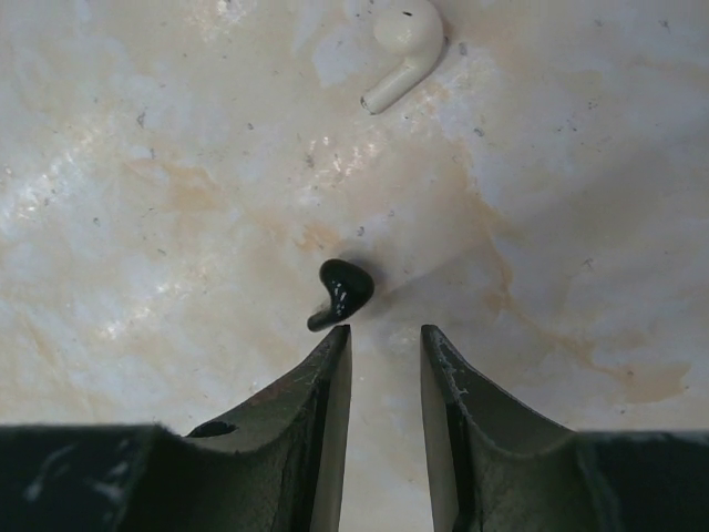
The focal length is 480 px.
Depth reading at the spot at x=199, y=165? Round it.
17 centimetres
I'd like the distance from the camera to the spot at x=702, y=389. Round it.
13 centimetres
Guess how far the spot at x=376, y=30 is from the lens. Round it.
12 centimetres
